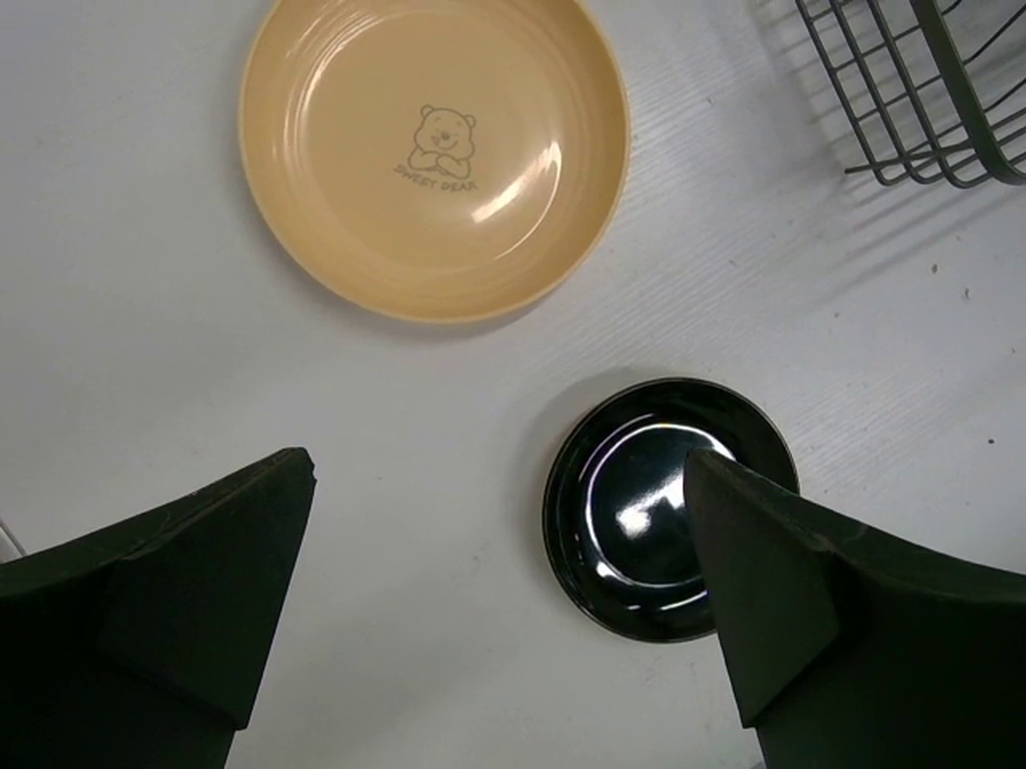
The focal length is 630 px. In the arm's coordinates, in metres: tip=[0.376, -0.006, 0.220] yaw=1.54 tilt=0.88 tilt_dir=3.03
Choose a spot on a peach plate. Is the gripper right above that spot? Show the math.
Peach plate: at (435, 152)
Spot straight below the gripper: (470, 418)
Gap right in the picture ~ -0.019 m
Gap up in the picture ~ 0.144 m
Picture right, in the arm's axes = (cos(yaw), sin(yaw)) = (cos(1.54), sin(1.54)) = (0.031, 1.000)
Picture up, in the arm's axes = (-sin(yaw), cos(yaw)) = (-1.000, 0.031)
Move = gap right * picture right + gap up * picture up = -0.019 * (0.031, 1.000) + 0.144 * (-1.000, 0.031) = (-0.145, -0.015) m
New position = tip + move = (0.376, -0.006) + (-0.145, -0.015) = (0.231, -0.021) m
Distance to move = sqrt((-0.145)**2 + (-0.015)**2) = 0.146 m
Lined up (within 0.02 m)? 0.146 >= 0.02, so no
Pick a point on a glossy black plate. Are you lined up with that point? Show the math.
Glossy black plate: at (642, 497)
Spot straight below the gripper: (470, 418)
Gap right in the picture ~ 0.097 m
Gap up in the picture ~ -0.047 m
Picture right, in the arm's axes = (cos(yaw), sin(yaw)) = (cos(1.54), sin(1.54)) = (0.031, 1.000)
Picture up, in the arm's axes = (-sin(yaw), cos(yaw)) = (-1.000, 0.031)
Move = gap right * picture right + gap up * picture up = 0.097 * (0.031, 1.000) + (-0.047) * (-1.000, 0.031) = (0.050, 0.096) m
New position = tip + move = (0.376, -0.006) + (0.050, 0.096) = (0.426, 0.090) m
Distance to move = sqrt(0.050**2 + 0.096**2) = 0.108 m
Lined up (within 0.02 m)? 0.108 >= 0.02, so no
